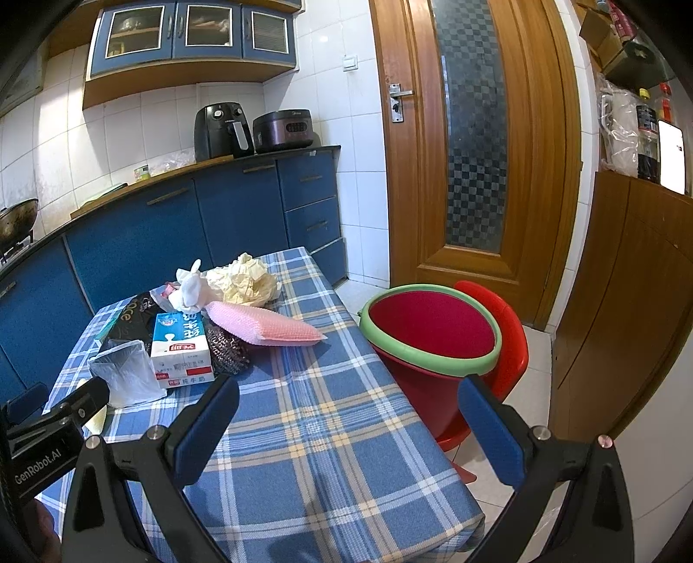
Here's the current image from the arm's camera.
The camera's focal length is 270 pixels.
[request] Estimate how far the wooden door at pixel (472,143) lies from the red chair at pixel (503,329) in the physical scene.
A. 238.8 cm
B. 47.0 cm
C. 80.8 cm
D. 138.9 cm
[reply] C
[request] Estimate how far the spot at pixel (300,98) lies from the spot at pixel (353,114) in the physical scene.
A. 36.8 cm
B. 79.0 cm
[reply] A
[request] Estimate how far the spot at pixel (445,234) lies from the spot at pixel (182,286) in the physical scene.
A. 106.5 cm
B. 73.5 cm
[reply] A
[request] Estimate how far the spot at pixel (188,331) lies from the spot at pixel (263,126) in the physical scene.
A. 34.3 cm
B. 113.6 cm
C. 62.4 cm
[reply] B
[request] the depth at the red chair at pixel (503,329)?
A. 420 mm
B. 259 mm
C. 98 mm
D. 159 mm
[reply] A
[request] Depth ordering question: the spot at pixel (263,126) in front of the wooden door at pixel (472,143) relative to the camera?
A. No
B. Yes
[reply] A
